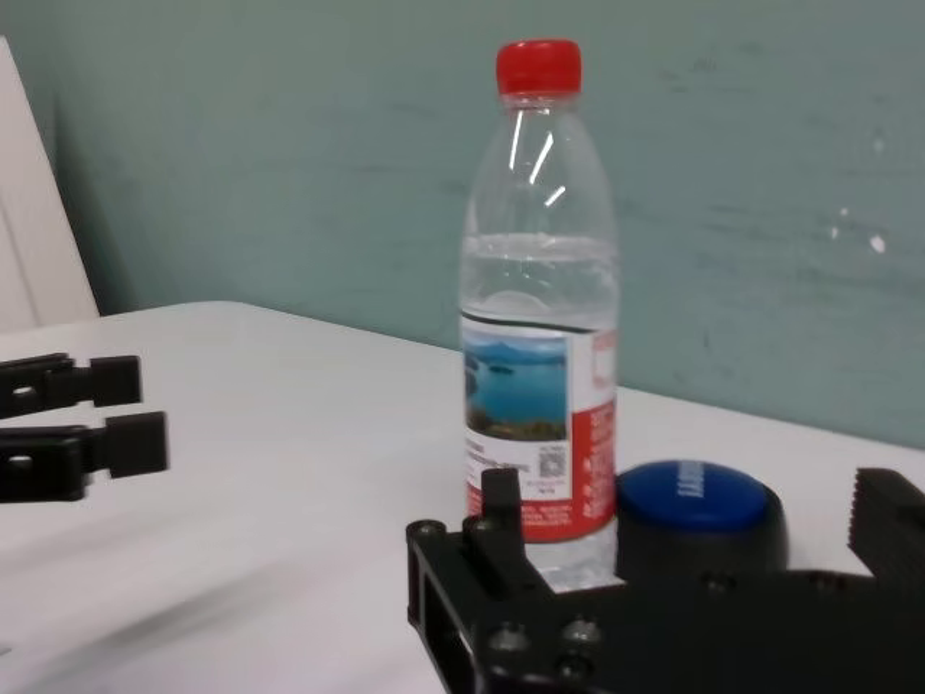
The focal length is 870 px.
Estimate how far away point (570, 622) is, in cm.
11.1
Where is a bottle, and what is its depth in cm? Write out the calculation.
Position in the image: (538, 273)
Edges: (461, 315), (616, 315)
Span in the image = 616 − 461 = 155 px
Real span ≈ 6.0 cm
Distance from the camera = focal length × real span ÷ span in the image = 870 × 6.0 ÷ 155 = 33.7 cm
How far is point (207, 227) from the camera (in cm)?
103.4
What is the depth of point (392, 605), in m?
0.375
